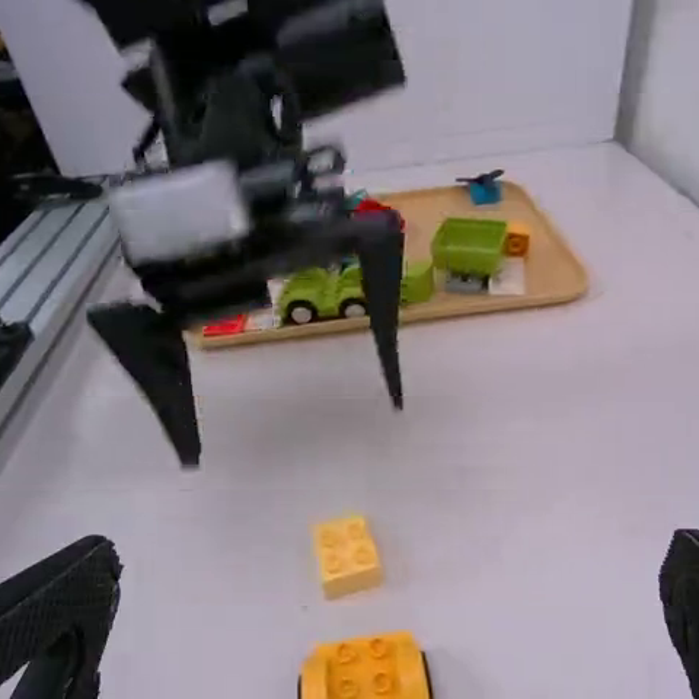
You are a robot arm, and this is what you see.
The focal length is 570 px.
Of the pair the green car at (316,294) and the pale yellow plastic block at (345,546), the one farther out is the green car.
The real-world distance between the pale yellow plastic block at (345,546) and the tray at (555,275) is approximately 345 mm.
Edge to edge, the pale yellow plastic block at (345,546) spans 32 mm.
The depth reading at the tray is 547 mm.
